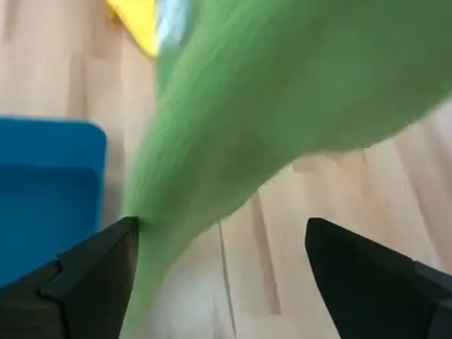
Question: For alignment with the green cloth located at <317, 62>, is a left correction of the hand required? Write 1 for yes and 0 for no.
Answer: 0

